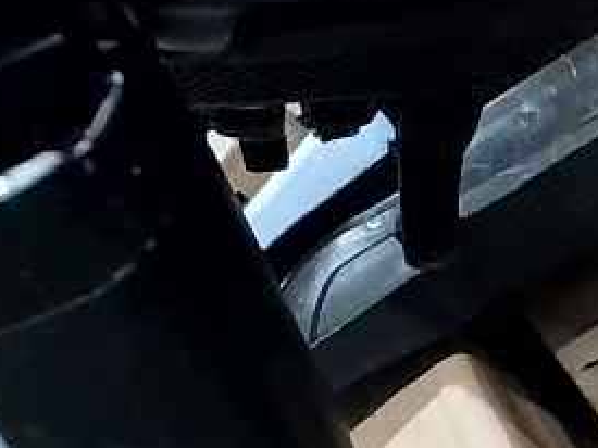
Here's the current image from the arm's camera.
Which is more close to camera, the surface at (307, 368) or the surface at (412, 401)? surface at (307, 368)
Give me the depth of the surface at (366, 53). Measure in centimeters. 6.6
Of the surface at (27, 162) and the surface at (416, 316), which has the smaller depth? surface at (27, 162)
